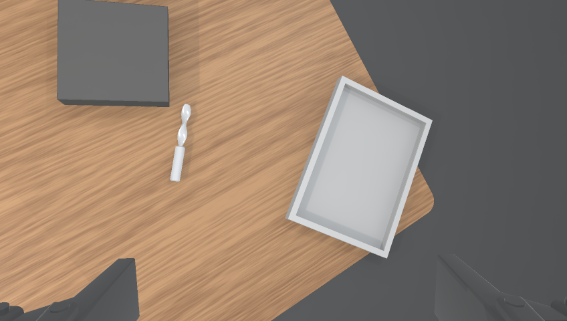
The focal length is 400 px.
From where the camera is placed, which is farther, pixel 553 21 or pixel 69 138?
pixel 553 21

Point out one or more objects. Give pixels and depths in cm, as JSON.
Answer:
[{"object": "tray", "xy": [360, 168], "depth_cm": 46.5}, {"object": "box", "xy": [112, 54], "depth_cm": 38.3}]

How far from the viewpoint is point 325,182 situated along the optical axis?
17.82 inches

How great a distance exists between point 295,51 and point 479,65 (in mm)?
251

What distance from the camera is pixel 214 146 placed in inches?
16.83

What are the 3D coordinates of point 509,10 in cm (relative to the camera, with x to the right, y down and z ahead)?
(30.6, -20.3, 54.1)

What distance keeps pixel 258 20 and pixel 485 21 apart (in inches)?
12.13

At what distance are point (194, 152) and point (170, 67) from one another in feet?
0.308

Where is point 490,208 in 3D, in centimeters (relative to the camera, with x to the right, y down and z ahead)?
(26.4, 6.1, 51.0)

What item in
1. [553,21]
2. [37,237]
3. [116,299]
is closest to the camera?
[116,299]

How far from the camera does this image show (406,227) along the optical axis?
0.477 m

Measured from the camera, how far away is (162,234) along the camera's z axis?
0.407 meters

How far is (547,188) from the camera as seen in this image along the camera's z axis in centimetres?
53.5

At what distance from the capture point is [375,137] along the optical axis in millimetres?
473

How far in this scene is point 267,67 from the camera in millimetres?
449

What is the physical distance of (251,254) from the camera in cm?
42.9

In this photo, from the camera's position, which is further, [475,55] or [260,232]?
[475,55]

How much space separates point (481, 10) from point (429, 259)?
33.4 centimetres
